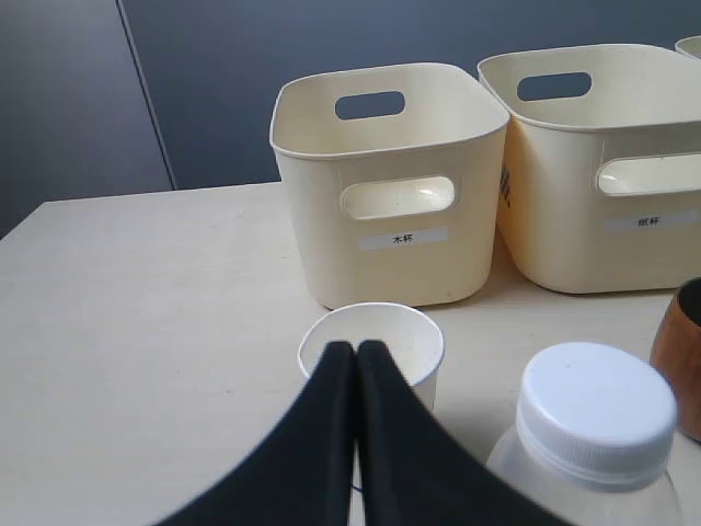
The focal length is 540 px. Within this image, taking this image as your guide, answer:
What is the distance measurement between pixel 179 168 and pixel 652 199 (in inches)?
33.55

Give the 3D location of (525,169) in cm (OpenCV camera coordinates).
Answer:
(14.3, -5.6, 43.8)

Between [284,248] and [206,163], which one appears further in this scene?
[206,163]

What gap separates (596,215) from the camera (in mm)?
412

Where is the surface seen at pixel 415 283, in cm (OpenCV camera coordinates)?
(5.6, 3.7, 45.0)

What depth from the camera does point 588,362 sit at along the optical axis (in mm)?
188

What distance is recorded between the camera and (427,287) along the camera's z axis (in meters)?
0.453

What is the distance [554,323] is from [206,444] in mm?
277

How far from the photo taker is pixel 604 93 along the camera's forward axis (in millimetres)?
616

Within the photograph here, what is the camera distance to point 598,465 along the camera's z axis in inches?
6.33

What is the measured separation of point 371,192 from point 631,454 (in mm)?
500

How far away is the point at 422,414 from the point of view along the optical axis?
0.278ft

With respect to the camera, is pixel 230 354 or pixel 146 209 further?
pixel 146 209

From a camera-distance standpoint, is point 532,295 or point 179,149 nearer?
point 532,295

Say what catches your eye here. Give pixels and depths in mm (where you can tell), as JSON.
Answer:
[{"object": "bottle", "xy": [590, 415], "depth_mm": 167}, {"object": "paper cup", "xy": [379, 334]}]

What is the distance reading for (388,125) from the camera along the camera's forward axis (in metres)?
0.628

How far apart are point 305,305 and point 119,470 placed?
0.195 metres

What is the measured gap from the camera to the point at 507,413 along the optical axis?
1.178ft
